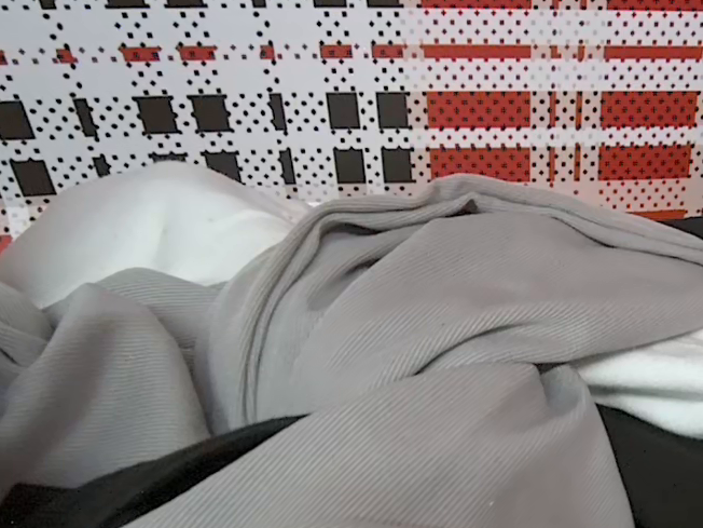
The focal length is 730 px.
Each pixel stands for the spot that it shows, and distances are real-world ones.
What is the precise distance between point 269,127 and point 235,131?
0.02 metres

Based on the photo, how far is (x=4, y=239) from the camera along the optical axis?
1.789 feet

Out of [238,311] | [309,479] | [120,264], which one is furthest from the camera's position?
[120,264]

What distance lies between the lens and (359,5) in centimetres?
46.6

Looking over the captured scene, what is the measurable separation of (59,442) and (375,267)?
0.281ft

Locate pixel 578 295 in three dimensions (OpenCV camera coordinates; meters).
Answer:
(0.070, 0.009, 0.216)

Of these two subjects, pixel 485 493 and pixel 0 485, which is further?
pixel 0 485

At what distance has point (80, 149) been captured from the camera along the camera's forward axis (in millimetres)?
519

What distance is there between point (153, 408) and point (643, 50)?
15.17 inches

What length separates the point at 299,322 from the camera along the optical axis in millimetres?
208

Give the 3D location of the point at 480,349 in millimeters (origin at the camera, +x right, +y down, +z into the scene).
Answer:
(33, 20, 182)

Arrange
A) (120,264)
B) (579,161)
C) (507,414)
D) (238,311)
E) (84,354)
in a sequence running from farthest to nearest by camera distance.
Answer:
1. (579,161)
2. (120,264)
3. (238,311)
4. (84,354)
5. (507,414)

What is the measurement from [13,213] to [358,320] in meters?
0.40

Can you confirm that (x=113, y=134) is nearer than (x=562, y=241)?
No

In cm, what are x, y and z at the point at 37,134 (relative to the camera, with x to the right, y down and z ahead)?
(-17.5, -6.7, 51.5)

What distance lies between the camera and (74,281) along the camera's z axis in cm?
29.2

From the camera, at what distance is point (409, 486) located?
0.14 metres

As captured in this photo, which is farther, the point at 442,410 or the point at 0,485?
the point at 0,485

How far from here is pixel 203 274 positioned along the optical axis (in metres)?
0.27

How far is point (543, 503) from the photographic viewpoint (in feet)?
0.51

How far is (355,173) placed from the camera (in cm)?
51.1

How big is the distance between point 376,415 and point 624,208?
0.39 metres

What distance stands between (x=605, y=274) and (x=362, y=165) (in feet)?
0.93
